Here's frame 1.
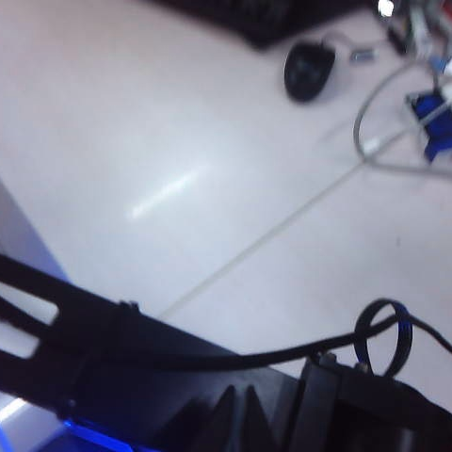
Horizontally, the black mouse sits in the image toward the right.
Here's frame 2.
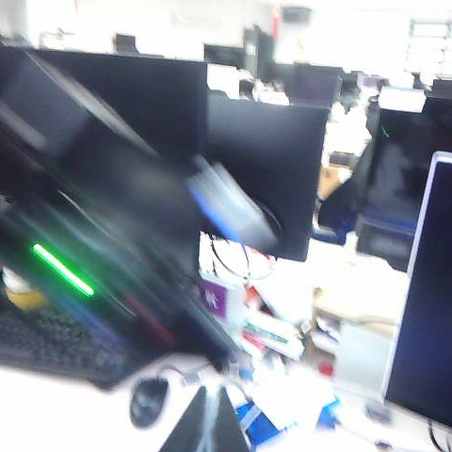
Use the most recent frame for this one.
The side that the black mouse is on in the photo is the left.
